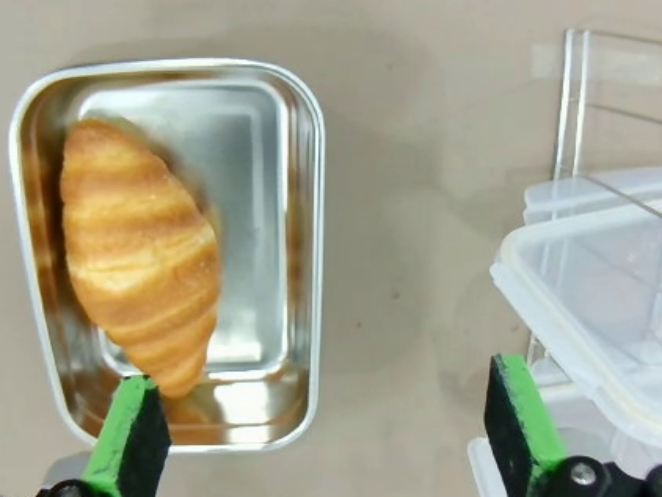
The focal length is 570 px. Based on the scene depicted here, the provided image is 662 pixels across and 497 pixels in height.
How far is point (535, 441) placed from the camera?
0.10 meters

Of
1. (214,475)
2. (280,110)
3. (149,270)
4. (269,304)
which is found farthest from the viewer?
(214,475)

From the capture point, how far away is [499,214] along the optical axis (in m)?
0.30

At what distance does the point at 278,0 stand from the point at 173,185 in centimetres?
10.1

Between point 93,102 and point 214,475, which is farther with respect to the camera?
point 214,475

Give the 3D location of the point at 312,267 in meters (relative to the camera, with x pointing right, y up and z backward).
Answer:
(-0.009, -0.009, -0.284)

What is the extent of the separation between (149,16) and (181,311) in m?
0.14

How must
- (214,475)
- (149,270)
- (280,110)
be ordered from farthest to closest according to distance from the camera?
(214,475) → (280,110) → (149,270)

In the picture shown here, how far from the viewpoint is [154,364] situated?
253mm

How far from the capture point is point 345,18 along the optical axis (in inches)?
10.28

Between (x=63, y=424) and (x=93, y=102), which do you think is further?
(x=63, y=424)

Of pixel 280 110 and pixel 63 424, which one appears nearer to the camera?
pixel 280 110

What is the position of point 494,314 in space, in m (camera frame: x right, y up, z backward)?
(0.095, -0.038, -0.321)

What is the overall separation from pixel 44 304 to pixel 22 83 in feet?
0.36

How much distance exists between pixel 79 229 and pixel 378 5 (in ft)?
0.57

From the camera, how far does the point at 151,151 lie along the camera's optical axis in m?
0.25

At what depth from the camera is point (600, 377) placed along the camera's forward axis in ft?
0.59

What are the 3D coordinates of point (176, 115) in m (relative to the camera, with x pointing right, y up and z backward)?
(-0.075, 0.064, -0.264)

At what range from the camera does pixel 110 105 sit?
0.844 feet

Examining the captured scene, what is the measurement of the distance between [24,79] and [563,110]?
284 mm

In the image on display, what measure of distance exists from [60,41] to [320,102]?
5.27 inches

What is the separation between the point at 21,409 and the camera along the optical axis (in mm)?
301

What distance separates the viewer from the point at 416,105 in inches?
10.99
